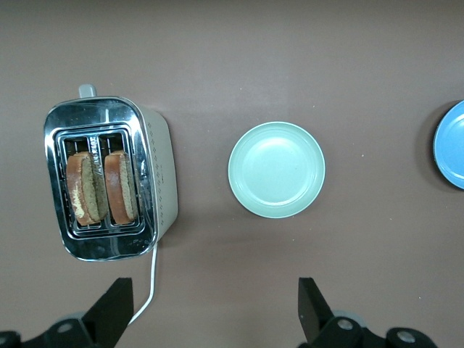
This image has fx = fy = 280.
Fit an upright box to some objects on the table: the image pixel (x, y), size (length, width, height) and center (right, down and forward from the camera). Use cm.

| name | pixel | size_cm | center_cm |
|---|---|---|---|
| mint green plate | [277, 170] | [19.4, 19.3, 2.0] | [9.2, -0.8, 58.7] |

